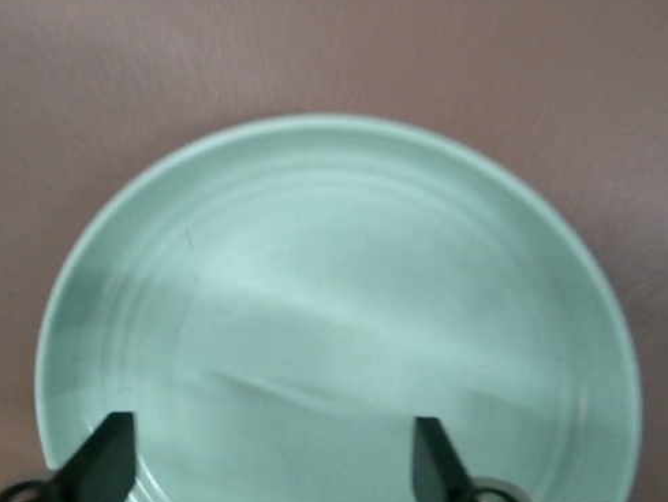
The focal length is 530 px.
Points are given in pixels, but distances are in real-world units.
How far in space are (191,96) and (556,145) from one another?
5.00 inches

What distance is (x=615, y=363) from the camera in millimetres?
167

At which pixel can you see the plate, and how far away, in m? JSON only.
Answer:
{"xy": [332, 272], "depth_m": 0.190}

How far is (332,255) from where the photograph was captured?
0.619 feet

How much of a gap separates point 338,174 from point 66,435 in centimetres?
13.5

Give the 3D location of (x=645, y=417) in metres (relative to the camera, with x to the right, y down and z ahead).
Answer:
(0.113, 0.060, 0.196)

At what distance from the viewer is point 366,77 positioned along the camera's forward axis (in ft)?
0.595

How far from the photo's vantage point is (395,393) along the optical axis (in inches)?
7.71

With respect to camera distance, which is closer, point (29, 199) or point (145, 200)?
point (145, 200)

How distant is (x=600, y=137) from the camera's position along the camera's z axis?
0.181m

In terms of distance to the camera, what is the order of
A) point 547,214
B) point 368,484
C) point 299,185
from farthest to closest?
point 368,484, point 299,185, point 547,214

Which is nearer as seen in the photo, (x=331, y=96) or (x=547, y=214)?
(x=547, y=214)

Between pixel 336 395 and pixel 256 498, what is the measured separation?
54 millimetres

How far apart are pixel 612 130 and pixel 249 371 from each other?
0.499ft

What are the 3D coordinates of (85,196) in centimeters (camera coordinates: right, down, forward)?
(-9.4, -2.1, 19.4)

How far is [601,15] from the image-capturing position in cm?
17.4

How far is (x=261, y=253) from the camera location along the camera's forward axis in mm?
190

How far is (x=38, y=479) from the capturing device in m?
0.111
